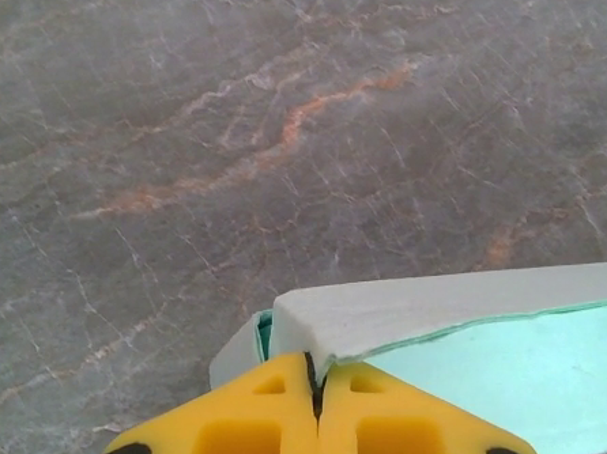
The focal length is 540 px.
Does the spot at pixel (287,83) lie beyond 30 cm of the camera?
no
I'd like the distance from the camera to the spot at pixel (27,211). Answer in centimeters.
20.6 cm
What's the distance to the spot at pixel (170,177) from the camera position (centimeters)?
22.5 cm
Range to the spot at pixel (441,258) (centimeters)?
24.5 cm
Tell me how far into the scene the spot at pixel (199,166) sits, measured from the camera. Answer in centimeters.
22.9 cm
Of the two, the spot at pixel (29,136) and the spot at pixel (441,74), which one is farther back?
the spot at pixel (441,74)
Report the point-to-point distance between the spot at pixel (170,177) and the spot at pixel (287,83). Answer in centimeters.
7.4 cm
